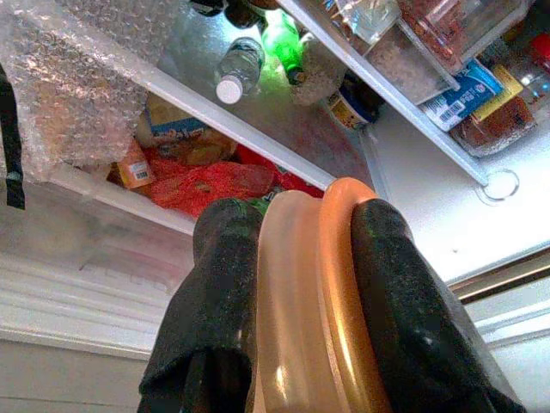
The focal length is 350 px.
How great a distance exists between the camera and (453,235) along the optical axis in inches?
19.95

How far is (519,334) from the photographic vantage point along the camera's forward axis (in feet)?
1.386

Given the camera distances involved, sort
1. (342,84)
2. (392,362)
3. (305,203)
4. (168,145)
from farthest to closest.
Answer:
(342,84) > (168,145) > (305,203) > (392,362)

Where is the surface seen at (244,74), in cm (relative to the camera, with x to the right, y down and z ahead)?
(-4.0, -15.7, 42.2)

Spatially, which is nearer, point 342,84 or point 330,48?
point 330,48

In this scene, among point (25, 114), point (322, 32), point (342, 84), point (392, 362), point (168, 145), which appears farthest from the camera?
point (342, 84)

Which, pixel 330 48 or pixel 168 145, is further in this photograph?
pixel 168 145

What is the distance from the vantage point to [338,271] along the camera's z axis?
7.4 centimetres

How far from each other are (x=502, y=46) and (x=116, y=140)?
0.459 metres

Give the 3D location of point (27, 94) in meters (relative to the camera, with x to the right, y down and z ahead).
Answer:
(-0.184, -0.081, 0.256)

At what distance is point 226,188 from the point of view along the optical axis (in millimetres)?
525

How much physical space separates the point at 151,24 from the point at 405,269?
314 mm

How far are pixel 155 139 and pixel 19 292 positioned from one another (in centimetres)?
36.7

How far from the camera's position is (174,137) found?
0.514m

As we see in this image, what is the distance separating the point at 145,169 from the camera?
1.640ft

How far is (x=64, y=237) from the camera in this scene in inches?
22.60

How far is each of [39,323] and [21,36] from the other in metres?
0.528

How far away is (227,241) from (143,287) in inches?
28.23

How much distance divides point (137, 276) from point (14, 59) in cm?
53.8

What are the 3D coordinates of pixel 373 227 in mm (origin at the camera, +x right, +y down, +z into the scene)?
(22, 5, 81)

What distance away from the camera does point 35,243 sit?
0.584 meters

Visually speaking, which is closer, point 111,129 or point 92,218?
point 111,129

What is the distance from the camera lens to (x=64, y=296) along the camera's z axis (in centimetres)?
63.1
